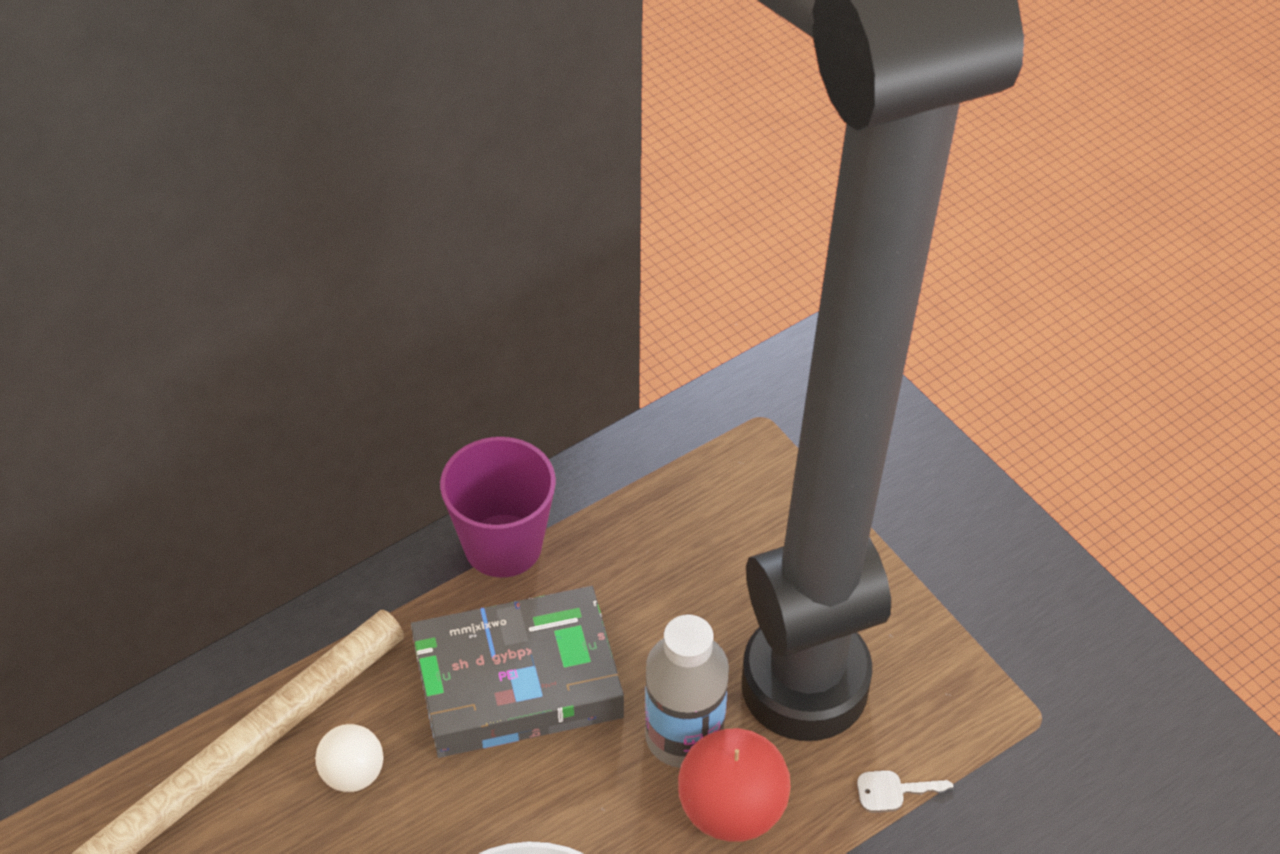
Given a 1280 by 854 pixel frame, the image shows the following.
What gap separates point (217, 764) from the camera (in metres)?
1.270

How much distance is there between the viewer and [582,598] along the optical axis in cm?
134.4

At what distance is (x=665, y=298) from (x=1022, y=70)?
0.713 meters

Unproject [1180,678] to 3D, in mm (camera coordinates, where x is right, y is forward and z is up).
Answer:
(366, 1341, -170)

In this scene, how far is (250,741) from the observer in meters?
1.281

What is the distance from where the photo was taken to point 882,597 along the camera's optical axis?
1.220 metres

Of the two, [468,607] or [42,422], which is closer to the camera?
[468,607]

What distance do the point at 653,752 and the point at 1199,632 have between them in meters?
1.235

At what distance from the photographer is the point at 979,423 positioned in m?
2.545

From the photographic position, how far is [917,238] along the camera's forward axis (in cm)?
94.5

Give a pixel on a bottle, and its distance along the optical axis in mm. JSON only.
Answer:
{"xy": [684, 689], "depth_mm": 1228}

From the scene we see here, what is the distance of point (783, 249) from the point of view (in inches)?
107.77

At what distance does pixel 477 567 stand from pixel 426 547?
4.4cm

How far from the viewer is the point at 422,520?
1.912 m

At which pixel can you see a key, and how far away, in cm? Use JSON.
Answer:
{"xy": [891, 790], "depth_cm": 128.2}

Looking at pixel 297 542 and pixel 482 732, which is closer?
pixel 482 732

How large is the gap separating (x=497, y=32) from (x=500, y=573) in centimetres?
43.3

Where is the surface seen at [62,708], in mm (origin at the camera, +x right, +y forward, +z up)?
(-515, 1765, -251)

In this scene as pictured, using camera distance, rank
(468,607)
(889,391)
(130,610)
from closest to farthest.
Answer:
1. (889,391)
2. (468,607)
3. (130,610)
